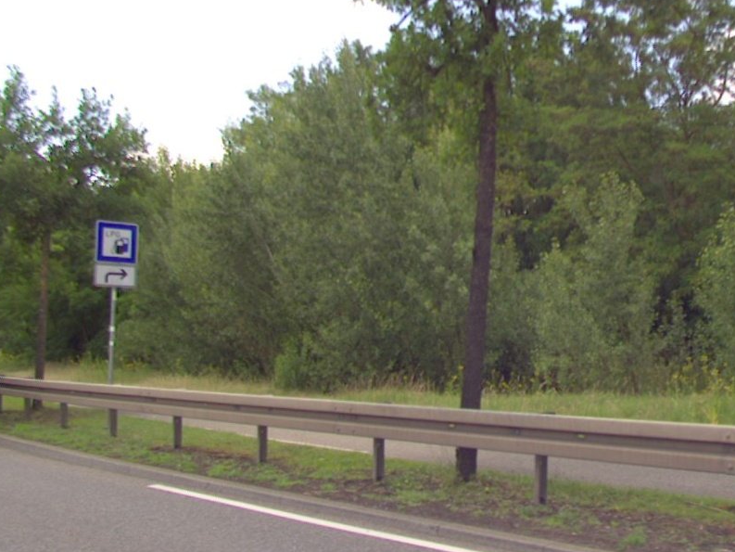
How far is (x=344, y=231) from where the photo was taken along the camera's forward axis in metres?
20.2

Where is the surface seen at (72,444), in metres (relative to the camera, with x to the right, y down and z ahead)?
(-3.95, 2.25, 13.17)

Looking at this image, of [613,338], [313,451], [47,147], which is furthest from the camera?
[47,147]

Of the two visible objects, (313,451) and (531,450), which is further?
(313,451)

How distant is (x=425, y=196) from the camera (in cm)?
2043

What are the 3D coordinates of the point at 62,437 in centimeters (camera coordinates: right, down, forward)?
(-443, 233, 1431)

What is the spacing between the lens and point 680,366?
19.0 metres

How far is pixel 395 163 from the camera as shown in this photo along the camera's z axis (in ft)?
64.2

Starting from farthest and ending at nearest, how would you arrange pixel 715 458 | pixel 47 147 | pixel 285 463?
pixel 47 147
pixel 285 463
pixel 715 458

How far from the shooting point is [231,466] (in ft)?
33.7

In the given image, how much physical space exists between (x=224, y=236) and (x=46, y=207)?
5.58 meters

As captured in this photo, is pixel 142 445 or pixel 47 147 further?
pixel 47 147

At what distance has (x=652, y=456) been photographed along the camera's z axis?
19.3ft

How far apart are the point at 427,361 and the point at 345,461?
11.6 m

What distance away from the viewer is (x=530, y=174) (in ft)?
114

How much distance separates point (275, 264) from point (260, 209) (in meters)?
1.68

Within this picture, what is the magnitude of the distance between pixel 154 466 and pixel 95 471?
0.99 meters

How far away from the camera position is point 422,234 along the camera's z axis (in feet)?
59.4

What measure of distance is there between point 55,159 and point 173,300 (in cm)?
1161

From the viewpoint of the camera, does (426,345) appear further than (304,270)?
No

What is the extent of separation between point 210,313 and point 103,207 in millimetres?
8708

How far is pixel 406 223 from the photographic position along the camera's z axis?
63.4 feet

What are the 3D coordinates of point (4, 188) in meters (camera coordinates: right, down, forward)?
(-6.23, -1.45, 17.26)
